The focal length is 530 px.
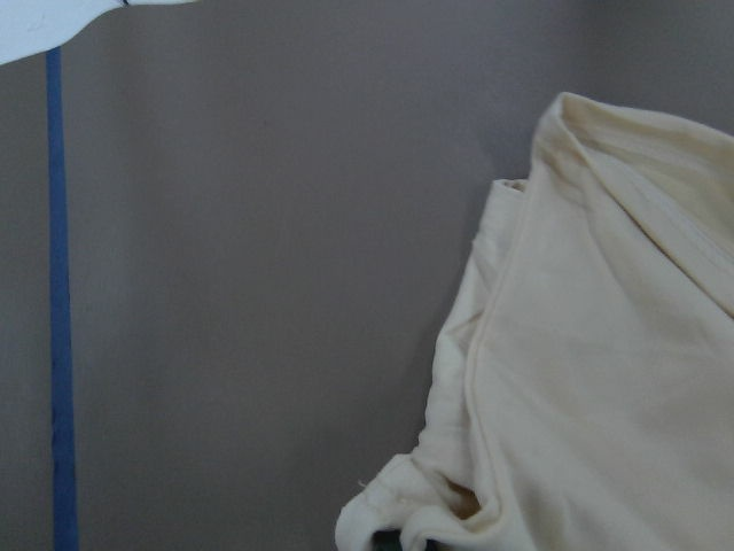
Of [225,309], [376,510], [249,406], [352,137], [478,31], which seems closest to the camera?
[376,510]

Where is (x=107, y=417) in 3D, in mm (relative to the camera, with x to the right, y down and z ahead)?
(-114, 61, 233)

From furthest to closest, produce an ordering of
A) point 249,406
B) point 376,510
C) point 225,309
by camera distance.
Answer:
1. point 225,309
2. point 249,406
3. point 376,510

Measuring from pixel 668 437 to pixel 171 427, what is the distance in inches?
7.74

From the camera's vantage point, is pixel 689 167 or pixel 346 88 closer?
pixel 689 167

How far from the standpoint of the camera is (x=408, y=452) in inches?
8.34

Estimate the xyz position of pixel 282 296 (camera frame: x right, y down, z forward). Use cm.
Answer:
(-3.9, 0.8, 24.8)

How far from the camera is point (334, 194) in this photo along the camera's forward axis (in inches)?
10.56

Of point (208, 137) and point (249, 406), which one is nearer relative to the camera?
point (249, 406)

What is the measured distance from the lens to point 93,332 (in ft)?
0.822

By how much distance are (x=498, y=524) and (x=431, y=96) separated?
0.211 metres

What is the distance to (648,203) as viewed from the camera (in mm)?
237

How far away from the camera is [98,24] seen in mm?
341

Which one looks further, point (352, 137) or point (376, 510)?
point (352, 137)

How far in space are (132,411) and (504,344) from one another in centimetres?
16.2

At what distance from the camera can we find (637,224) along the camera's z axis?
0.235 meters

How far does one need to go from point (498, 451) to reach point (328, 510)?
70 millimetres

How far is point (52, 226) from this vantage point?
0.279m

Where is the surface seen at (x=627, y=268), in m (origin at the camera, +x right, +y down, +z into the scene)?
(0.109, -0.004, 0.224)

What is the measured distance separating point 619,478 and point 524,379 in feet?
0.152

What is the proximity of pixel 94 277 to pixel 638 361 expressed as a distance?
249 mm

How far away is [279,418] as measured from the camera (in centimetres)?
22.4

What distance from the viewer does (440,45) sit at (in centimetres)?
30.2
